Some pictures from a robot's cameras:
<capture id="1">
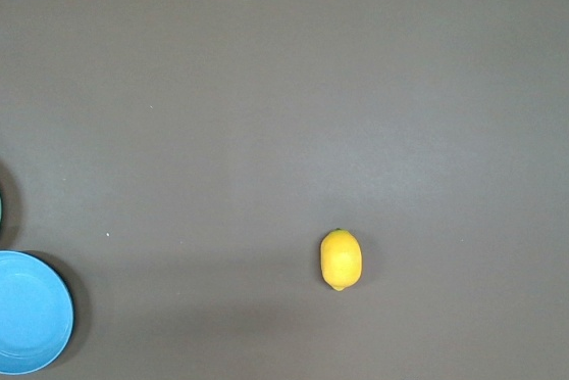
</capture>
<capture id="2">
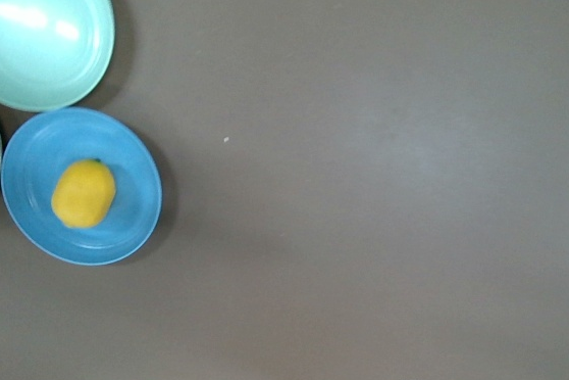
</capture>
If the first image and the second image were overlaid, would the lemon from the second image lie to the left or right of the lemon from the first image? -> Left
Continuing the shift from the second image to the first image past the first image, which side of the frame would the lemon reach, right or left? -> Right
